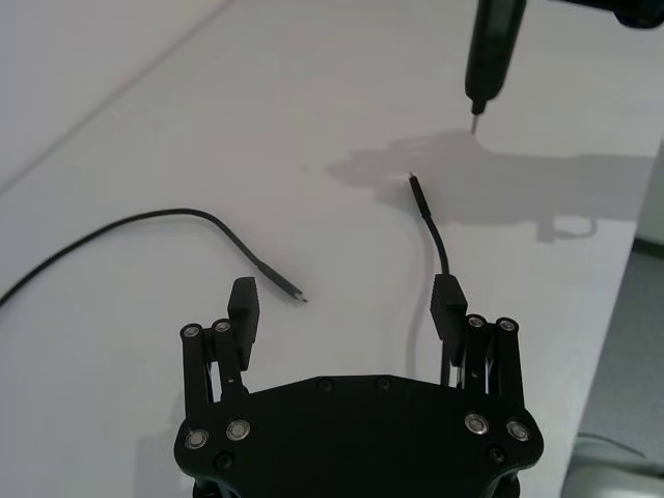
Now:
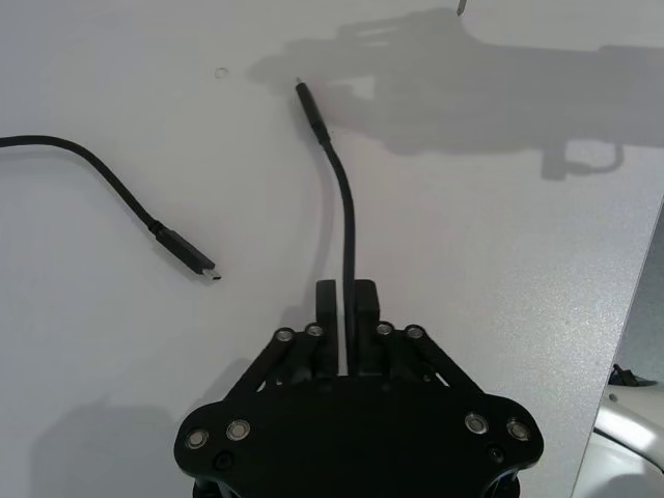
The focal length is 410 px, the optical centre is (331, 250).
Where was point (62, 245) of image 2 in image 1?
[201, 278]
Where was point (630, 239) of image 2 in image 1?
[605, 283]
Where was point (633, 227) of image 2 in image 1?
[607, 275]
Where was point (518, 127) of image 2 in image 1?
[517, 207]
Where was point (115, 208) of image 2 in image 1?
[235, 255]
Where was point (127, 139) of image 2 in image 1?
[243, 212]
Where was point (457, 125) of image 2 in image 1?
[472, 205]
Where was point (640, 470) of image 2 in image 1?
out of view
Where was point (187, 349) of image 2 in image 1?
[284, 347]
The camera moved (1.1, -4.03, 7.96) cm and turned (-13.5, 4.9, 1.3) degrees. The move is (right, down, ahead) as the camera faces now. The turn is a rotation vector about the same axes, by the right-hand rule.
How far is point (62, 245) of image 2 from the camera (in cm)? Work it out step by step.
Match in image 1: (201, 278)
Lens distortion: small
Without the rotation = (201, 278) rotated by (13.5, -4.9, -1.3) degrees = (159, 184)
Shift in x = 159 − 62 = 97 px
Pixels from centre = 159 − 331 = -172 px
Depth = (focal length × move right − pixels from centre × move ahead) ÷ shift = (410 × 1.1 − (-172) × 7.96) ÷ 97 = (451 − (-1369.12)) ÷ 97 = 1820.12 ÷ 97 = 18.8 cm
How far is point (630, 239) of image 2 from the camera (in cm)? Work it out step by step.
Match in image 1: (605, 283)
Lens distortion: small
Without the rotation = (605, 283) rotated by (13.5, -4.9, -1.3) degrees = (559, 181)
Shift in x = 559 − 630 = -71 px
Pixels from centre = 559 − 331 = 228 px
Depth = (focal length × move right − pixels from centre × move ahead) ÷ shift = (410 × 1.1 − 228 × 7.96) ÷ (-71) = (451 − 1814.88) ÷ (-71) = -1363.88 ÷ (-71) = 19.2 cm
